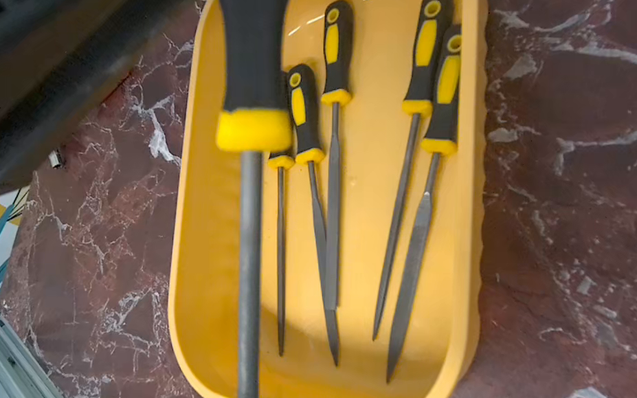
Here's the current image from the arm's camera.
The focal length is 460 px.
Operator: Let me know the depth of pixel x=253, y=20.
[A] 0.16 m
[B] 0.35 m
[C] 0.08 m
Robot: C
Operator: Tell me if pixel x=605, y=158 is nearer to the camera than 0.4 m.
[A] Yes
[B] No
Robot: A
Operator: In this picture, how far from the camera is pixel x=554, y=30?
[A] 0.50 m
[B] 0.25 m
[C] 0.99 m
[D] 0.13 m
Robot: B
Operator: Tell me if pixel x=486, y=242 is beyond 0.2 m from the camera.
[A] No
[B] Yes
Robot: B
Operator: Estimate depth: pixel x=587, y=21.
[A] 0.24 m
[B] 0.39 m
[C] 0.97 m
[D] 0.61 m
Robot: A
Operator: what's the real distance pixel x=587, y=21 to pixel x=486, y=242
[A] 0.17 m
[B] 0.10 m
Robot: B
